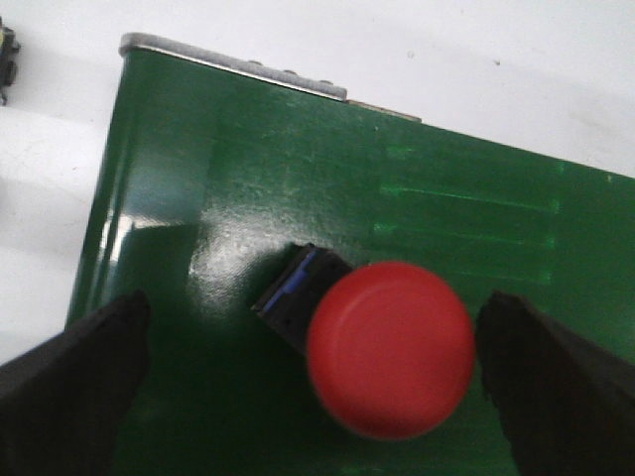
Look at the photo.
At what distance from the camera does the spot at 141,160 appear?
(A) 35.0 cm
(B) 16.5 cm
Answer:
(B)
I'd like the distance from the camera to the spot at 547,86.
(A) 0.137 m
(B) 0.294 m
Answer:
(B)
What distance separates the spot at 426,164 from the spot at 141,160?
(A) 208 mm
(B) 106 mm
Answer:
(B)
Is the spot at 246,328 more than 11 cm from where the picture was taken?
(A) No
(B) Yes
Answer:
(B)
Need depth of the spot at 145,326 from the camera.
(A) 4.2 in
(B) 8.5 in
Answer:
(A)
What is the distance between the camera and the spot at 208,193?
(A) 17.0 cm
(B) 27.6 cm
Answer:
(A)
